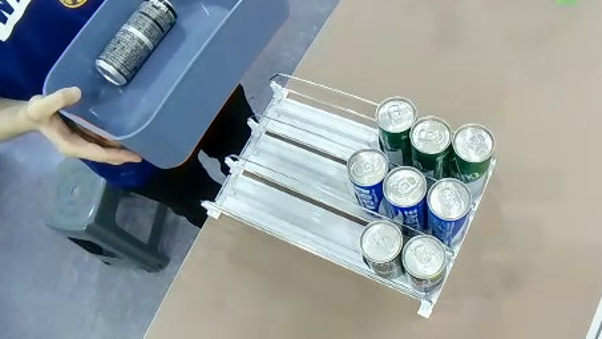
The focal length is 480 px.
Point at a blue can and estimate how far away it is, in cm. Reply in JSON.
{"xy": [404, 189], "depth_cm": 55.2}
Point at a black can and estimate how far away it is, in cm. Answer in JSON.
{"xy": [150, 23], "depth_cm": 54.7}
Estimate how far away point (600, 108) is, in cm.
67.2
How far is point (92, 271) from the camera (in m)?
1.784
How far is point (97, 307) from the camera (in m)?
1.739
